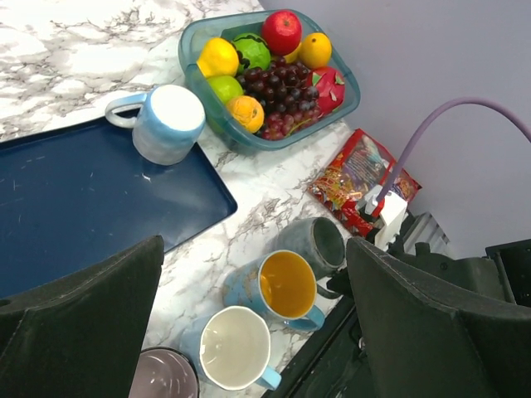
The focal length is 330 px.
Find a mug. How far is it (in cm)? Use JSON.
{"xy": [168, 124], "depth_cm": 41.9}
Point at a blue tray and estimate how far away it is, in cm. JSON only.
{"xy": [81, 198], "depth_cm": 41.8}
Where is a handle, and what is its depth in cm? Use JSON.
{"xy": [137, 99], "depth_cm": 42.4}
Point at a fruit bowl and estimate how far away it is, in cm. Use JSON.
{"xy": [227, 26], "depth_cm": 57.1}
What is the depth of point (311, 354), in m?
0.512
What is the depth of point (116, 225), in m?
0.428
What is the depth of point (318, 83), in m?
0.629
